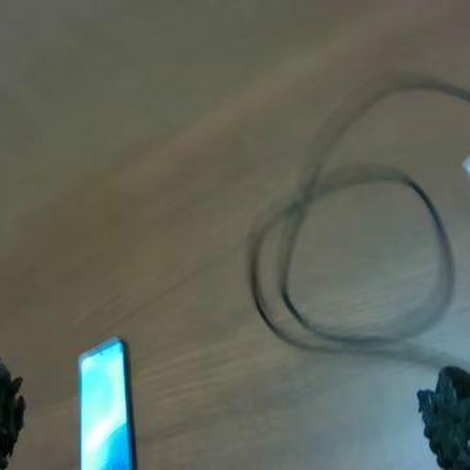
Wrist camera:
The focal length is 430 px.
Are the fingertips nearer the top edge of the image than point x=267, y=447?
yes
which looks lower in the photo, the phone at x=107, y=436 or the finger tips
the phone at x=107, y=436
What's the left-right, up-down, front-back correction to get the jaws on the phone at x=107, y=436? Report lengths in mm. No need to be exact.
left by 139; down by 335; forward by 264
